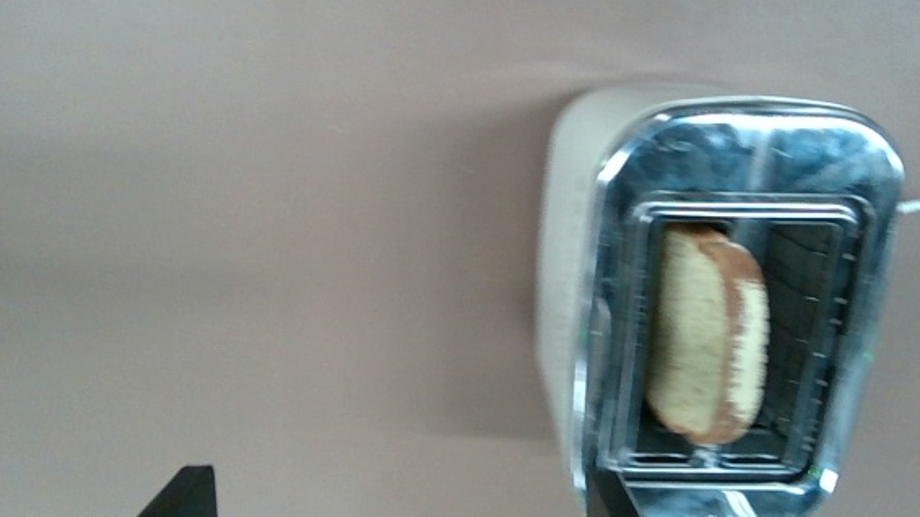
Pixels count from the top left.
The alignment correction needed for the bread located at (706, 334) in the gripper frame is 5.3 in to the right and 0.2 in up.
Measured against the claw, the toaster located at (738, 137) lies right.
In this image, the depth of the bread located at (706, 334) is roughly 11.8 in.
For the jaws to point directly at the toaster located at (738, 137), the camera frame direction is up.
